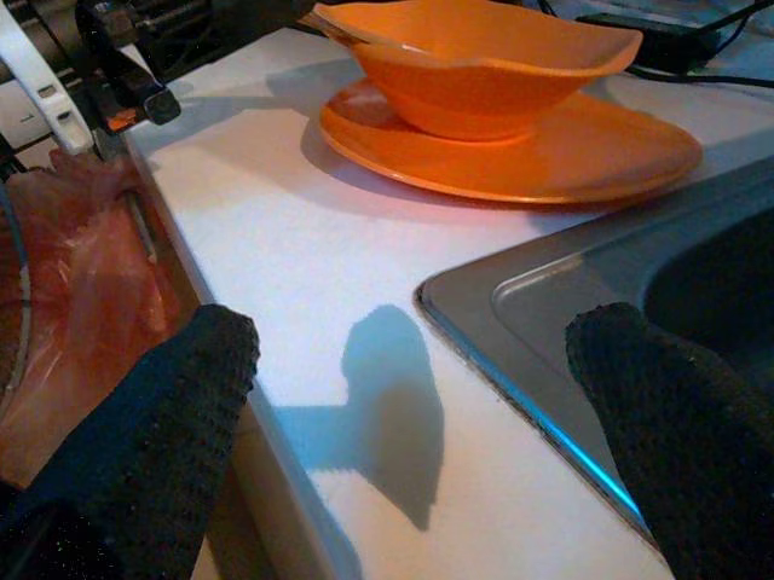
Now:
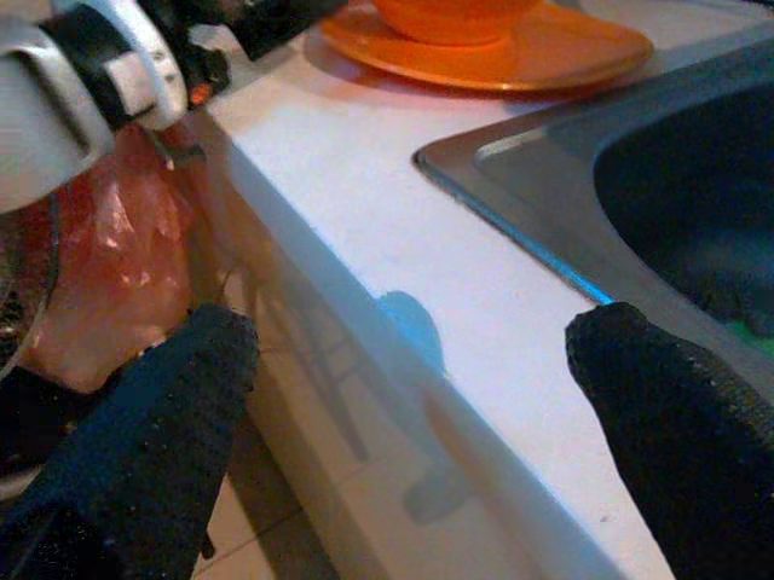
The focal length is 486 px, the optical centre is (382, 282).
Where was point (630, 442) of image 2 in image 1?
on the gripper
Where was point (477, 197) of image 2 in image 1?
[494, 362]
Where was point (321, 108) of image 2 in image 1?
[307, 219]
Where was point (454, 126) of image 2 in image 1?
[467, 247]
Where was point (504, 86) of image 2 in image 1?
[528, 199]
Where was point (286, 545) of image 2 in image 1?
out of view
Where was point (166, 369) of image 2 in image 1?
on the gripper
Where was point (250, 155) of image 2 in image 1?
[211, 284]
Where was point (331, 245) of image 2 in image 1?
[291, 436]
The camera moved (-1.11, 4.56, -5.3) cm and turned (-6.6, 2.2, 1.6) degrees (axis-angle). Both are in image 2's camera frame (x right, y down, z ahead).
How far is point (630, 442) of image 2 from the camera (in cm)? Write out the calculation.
In image 1: it moves with the camera, so can't triangulate
Depth ~ 8.1 cm
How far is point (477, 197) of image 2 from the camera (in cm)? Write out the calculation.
In image 1: (494, 362)
Lens distortion: small
Without the rotation = (494, 362) rotated by (6.6, -2.2, -1.6) degrees = (475, 302)
Parallax in y = 302 - 197 = 105 px
Pixels from centre = 302 - 282 = 20 px
Depth = (focal length * move down - pixels from centre * move ahead) / parallax = (486 * 4.56 - 20 * (-5.3)) / 105 = (2216.16 - (-106)) / 105 = 2322.16 / 105 = 22.1 cm
